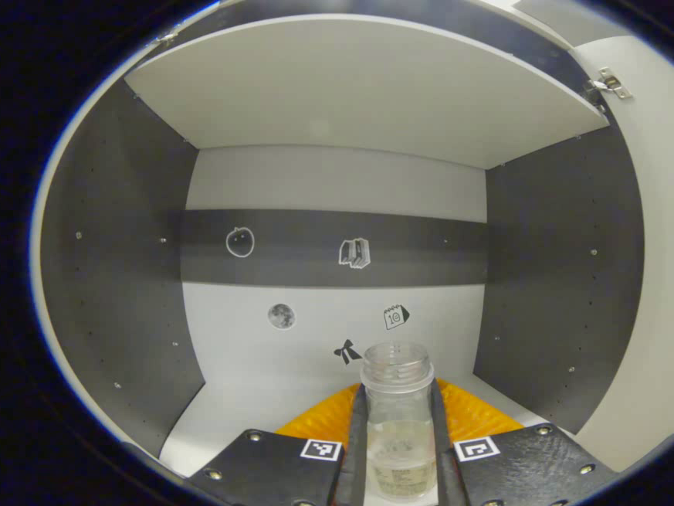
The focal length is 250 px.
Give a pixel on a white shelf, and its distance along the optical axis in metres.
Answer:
[365,83], 0.195 metres

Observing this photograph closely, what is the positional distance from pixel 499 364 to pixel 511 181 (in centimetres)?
35.3

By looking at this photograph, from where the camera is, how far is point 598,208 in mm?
150

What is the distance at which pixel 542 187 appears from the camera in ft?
0.800

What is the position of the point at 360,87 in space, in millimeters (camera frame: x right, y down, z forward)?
(11, -194, 203)

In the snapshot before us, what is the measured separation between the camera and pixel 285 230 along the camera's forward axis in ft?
1.148

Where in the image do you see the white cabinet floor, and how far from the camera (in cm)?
[265, 400], 33.0 cm

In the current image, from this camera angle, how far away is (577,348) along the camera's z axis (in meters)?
0.160

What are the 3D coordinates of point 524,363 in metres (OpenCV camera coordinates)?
(0.261, 0.188, 0.247)

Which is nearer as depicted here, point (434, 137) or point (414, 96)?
point (414, 96)

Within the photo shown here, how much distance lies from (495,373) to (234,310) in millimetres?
440

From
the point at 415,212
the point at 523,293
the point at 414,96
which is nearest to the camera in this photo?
the point at 414,96

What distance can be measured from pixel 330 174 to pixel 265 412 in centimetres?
42.3

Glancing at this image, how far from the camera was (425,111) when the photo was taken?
23.4cm

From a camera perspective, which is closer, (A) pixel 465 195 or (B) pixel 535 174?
(B) pixel 535 174

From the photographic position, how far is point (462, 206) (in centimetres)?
37.8

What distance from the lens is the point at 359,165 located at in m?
0.362

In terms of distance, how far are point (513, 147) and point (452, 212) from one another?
0.542ft

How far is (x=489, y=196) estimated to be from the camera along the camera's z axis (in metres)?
0.372
